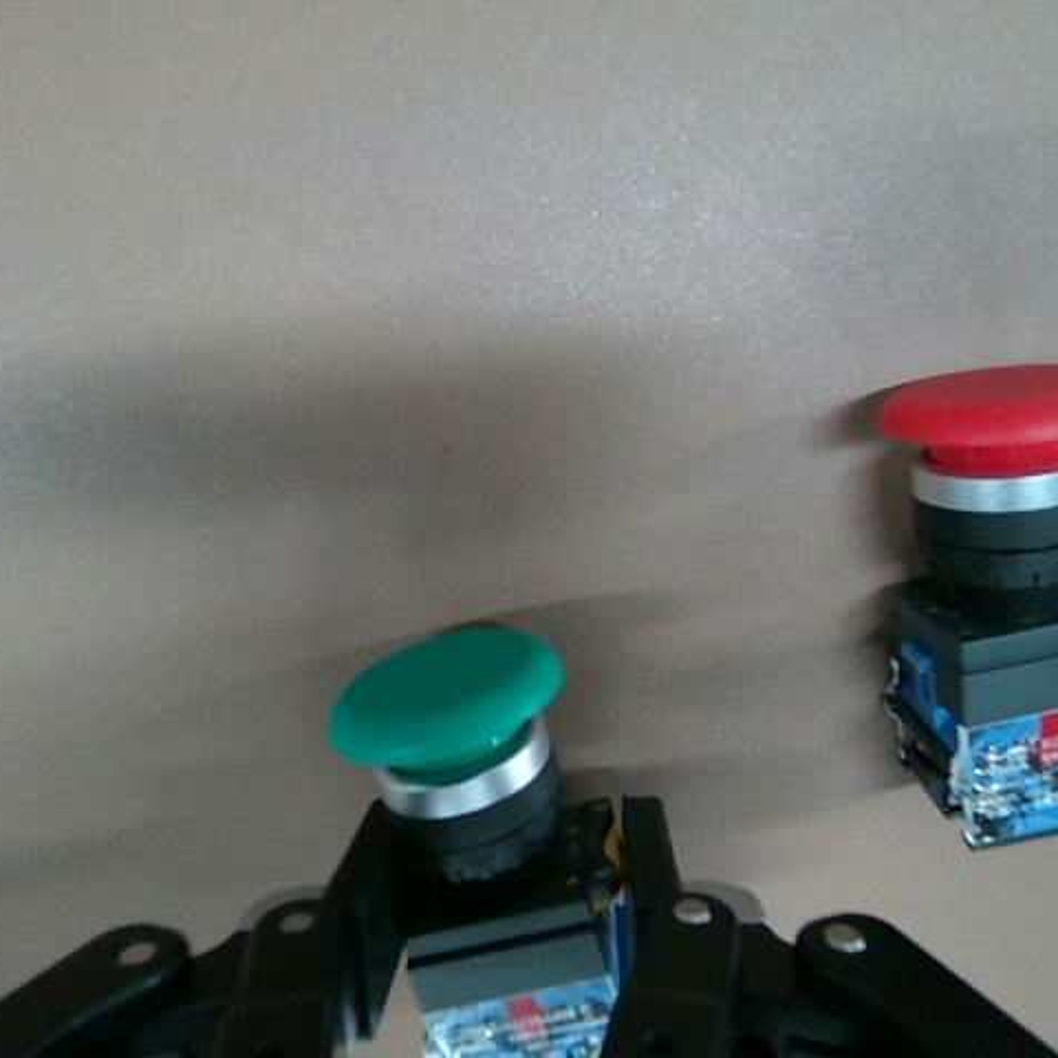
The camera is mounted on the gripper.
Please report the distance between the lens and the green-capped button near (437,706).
0.130 metres.
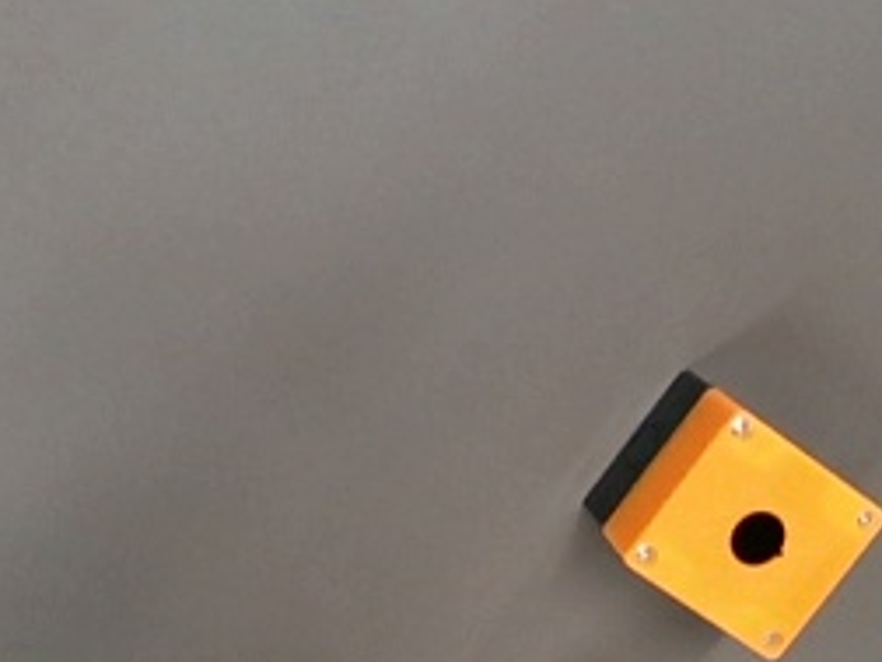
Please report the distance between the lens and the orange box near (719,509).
0.498 metres.
